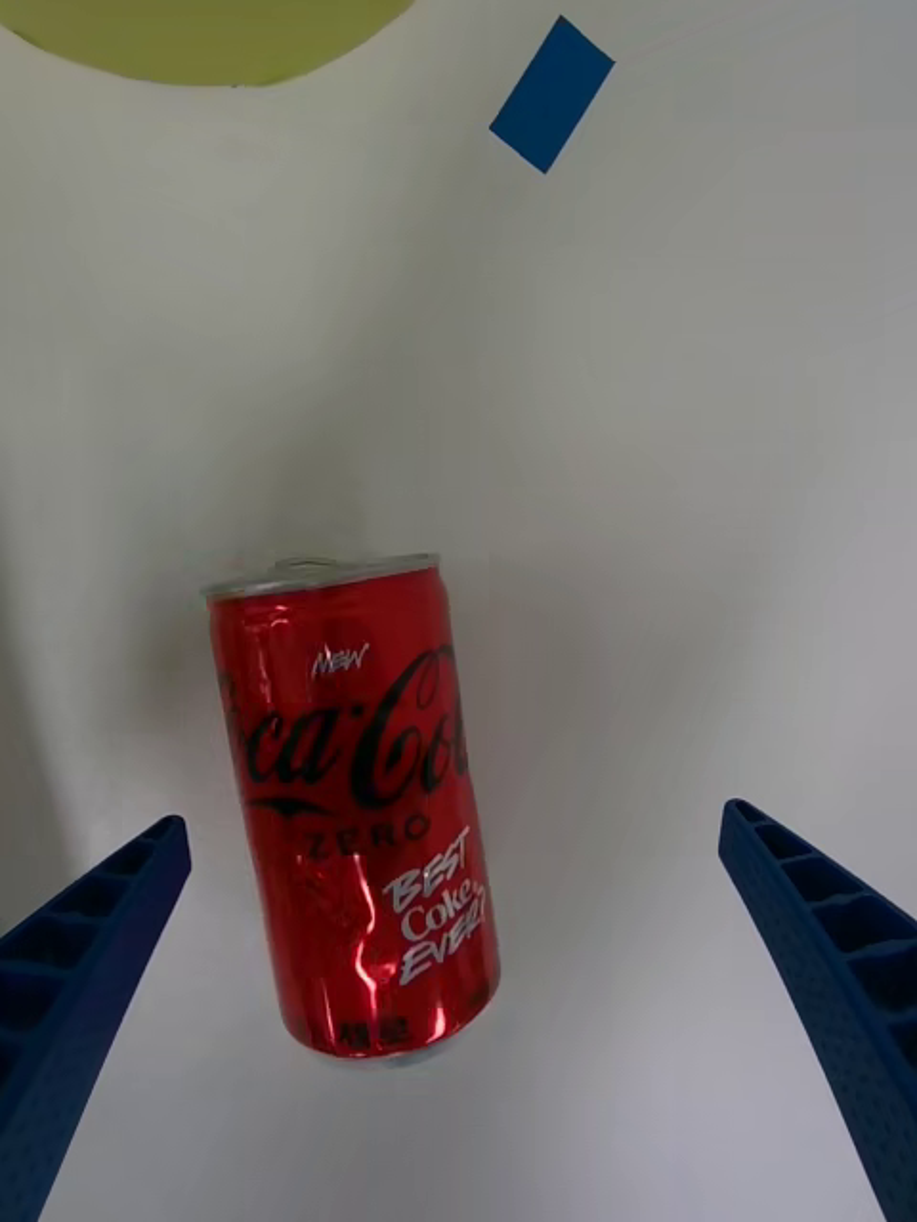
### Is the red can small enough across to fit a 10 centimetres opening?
Yes.

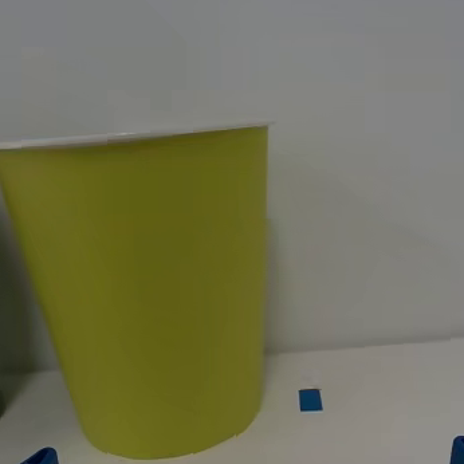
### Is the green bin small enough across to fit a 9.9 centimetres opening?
No.

